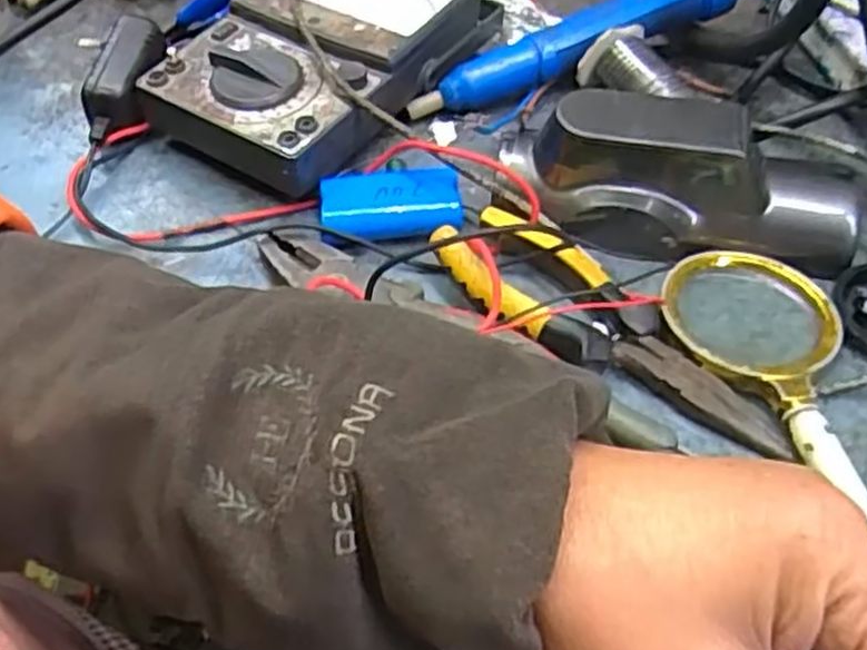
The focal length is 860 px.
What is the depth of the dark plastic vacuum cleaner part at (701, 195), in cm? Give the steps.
Edge pixels: (500, 158), (858, 195)
Real size ≈ 16.1 cm
Size in pixels = √((858 - 500)² + (195 - 158)²) = 360 px
Depth = focal length · real size / size in pixels = 860 · 16.1 / 360 = 38.5 cm
